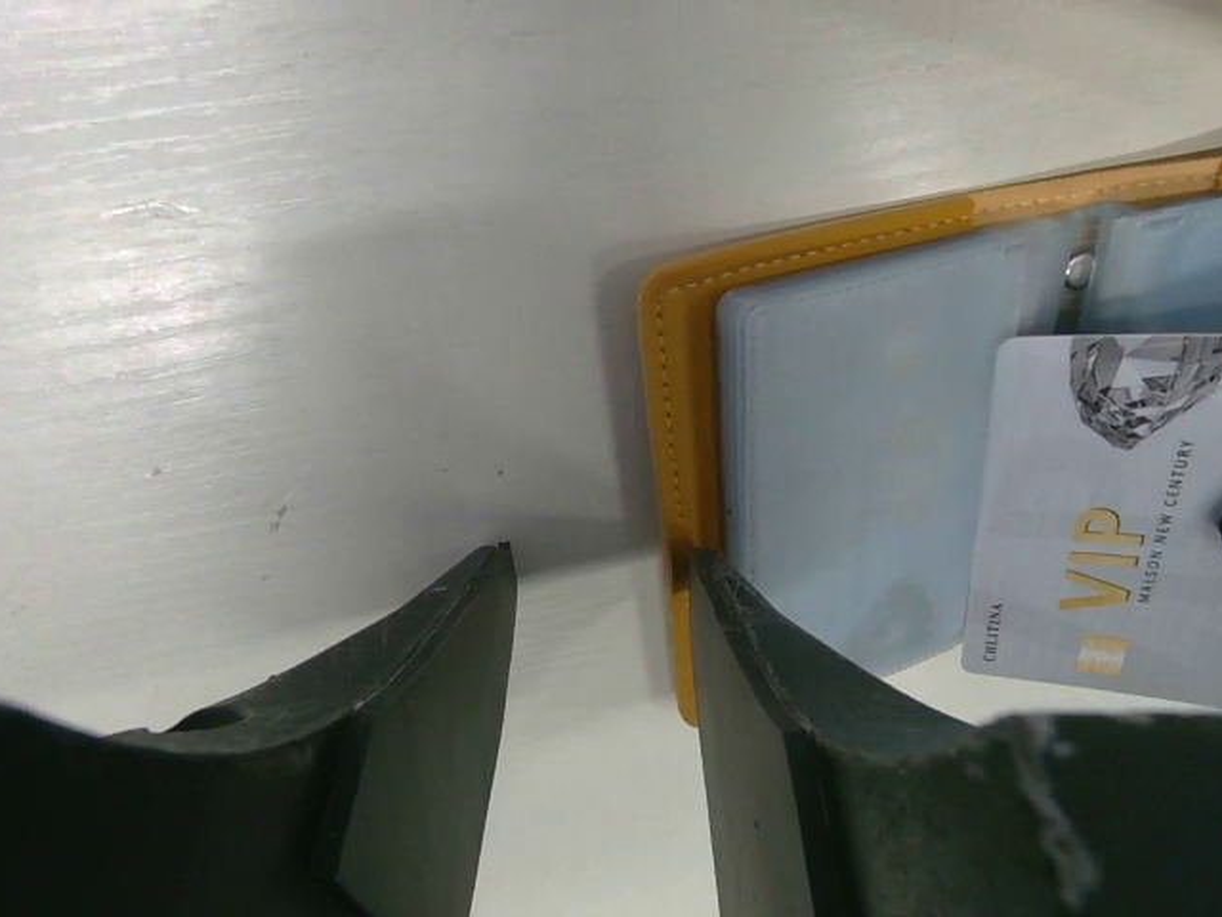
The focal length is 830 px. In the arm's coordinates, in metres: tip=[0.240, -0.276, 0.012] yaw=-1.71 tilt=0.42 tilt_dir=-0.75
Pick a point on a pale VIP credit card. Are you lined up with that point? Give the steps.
Pale VIP credit card: pixel (1154, 428)
Going straight down, the gripper lands at: (594, 538)
Error right in the image ~ 0.096 m
Error up in the image ~ 0.023 m
Image right, in the arm's axes = (cos(yaw), sin(yaw)) = (cos(-1.71), sin(-1.71)) = (-0.139, -0.990)
Image up, in the arm's axes = (-sin(yaw), cos(yaw)) = (0.990, -0.139)
Move = error right * image right + error up * image up = 0.096 * (-0.139, -0.990) + 0.023 * (0.990, -0.139) = (0.009, -0.098) m
Target = tip + move = (0.240, -0.276) + (0.009, -0.098) = (0.249, -0.374) m
Length of the move = sqrt(0.009**2 + (-0.098)**2) = 0.098 m
Lined up (within 0.02 m)? 0.098 >= 0.02, so no
